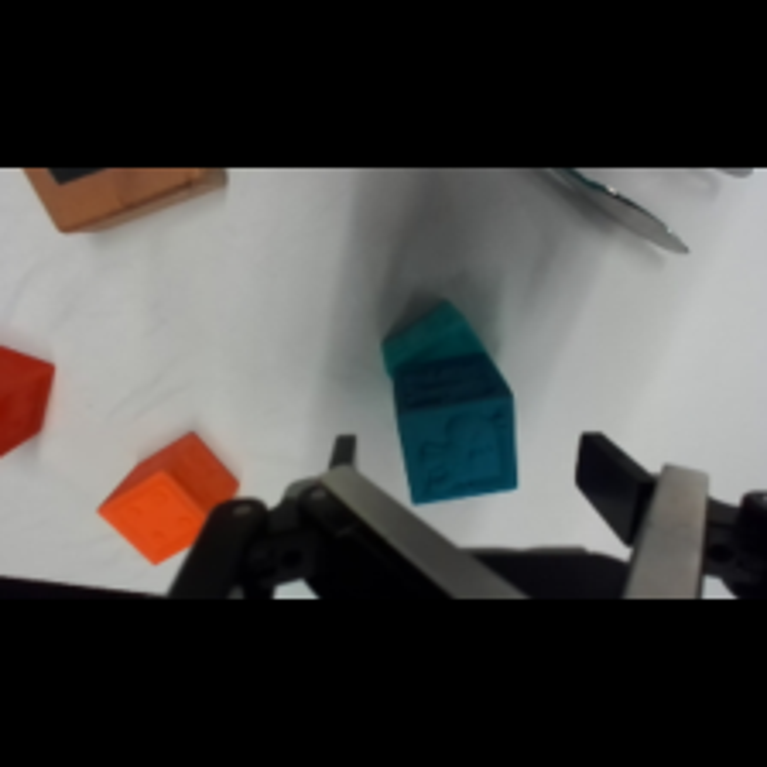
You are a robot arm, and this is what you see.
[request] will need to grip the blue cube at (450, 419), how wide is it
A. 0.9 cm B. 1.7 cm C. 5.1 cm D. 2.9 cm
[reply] C.
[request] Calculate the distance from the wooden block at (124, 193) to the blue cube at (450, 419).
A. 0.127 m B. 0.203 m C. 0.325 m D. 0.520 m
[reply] B.
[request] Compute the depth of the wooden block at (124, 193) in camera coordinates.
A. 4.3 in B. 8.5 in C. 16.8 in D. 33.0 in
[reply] B.
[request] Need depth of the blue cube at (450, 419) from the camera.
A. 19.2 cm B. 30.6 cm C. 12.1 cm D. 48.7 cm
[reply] A.
